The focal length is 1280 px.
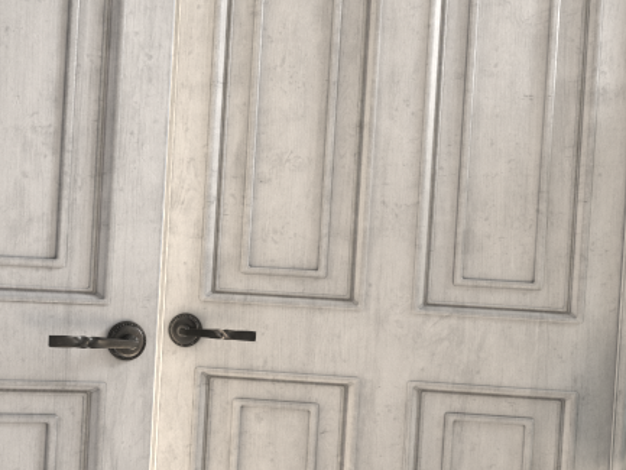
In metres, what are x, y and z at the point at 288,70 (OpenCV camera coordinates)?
(-0.06, -0.38, 3.01)

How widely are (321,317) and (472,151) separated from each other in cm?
51

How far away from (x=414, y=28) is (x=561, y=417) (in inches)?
37.4

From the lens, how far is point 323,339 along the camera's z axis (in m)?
2.97

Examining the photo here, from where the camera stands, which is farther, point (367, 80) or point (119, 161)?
point (367, 80)

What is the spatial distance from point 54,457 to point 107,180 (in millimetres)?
563

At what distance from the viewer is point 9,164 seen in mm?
2475

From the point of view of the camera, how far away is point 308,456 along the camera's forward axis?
2.98 meters

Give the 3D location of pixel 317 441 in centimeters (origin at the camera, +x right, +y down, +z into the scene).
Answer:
(1, 48, 299)

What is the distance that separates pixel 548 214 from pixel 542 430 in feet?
1.62

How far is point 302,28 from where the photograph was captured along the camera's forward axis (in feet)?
9.87

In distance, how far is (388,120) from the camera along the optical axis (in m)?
2.98

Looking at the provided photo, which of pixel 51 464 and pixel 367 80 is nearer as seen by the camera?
pixel 51 464

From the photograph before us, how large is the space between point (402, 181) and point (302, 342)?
0.43 meters

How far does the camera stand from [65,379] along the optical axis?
2.50 meters

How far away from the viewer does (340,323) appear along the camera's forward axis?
117 inches

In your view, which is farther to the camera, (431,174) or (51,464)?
(431,174)

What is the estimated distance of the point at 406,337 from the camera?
2.97 meters

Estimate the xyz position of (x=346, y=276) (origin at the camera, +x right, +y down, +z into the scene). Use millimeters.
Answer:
(76, 98, 2995)

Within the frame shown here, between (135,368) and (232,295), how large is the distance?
1.59ft

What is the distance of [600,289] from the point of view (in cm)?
296
